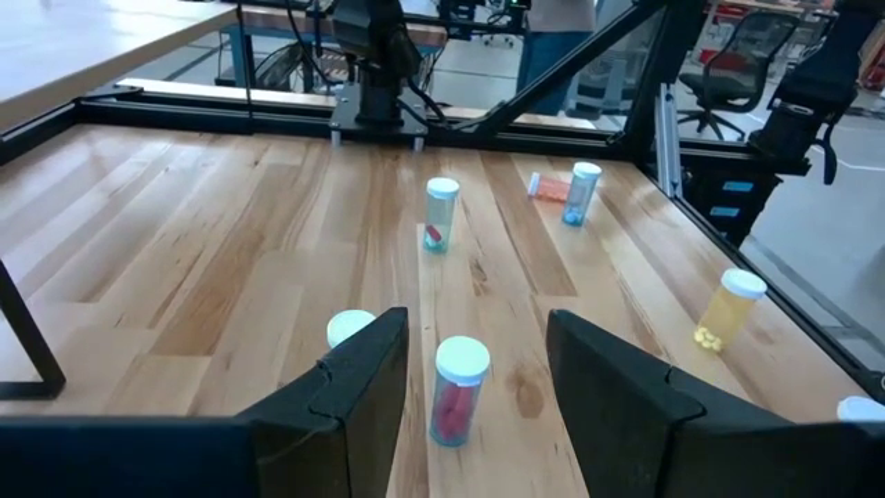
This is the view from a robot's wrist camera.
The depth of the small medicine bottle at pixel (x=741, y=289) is 0.302 m.
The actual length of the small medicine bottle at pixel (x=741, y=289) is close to 0.064 m.
